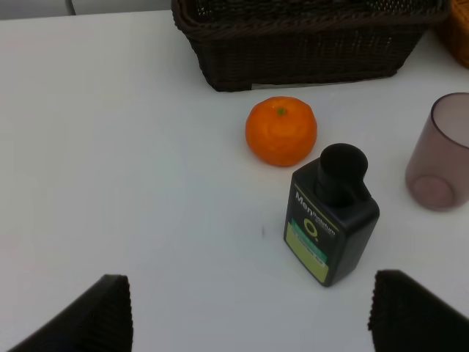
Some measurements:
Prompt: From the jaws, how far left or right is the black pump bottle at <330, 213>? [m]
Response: Right 0.063 meters.

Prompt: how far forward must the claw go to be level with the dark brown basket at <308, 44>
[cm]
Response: 40.0 centimeters.

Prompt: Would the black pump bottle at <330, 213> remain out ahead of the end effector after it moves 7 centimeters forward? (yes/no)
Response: Yes.

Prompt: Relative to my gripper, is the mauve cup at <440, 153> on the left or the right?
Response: Right.

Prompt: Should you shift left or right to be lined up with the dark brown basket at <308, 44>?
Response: Right.

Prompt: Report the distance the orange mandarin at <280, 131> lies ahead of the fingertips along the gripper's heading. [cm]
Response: 31.7 centimeters.

